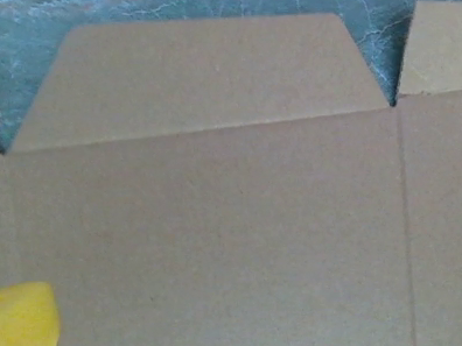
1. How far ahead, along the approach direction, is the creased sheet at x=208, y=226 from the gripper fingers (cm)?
6.2cm
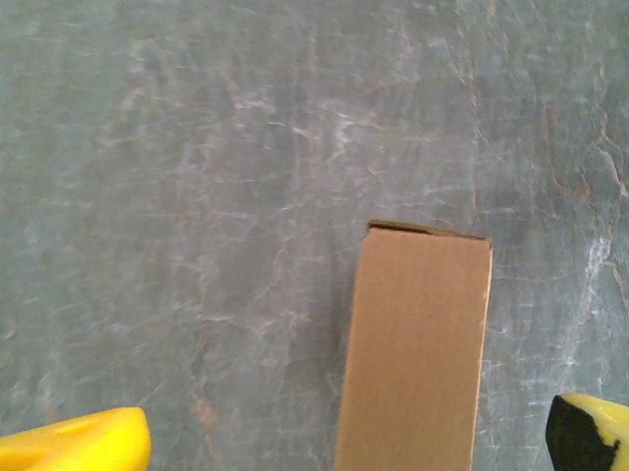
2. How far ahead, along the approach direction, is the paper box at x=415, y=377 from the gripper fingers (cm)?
3.6cm
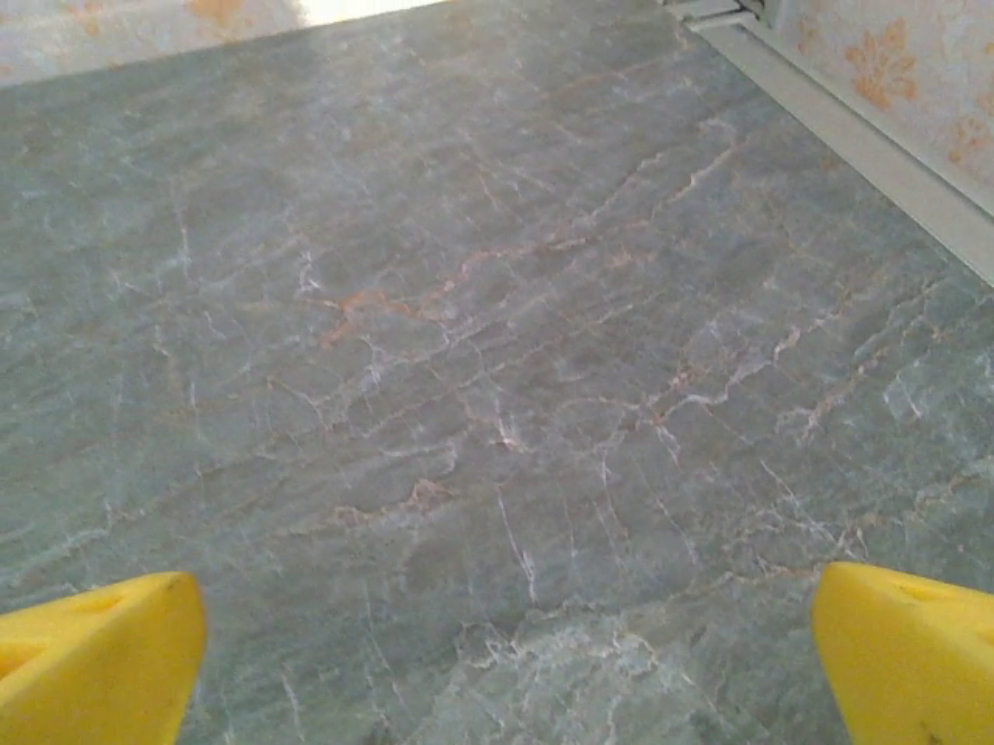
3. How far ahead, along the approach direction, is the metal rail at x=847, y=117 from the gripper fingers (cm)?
25.7cm
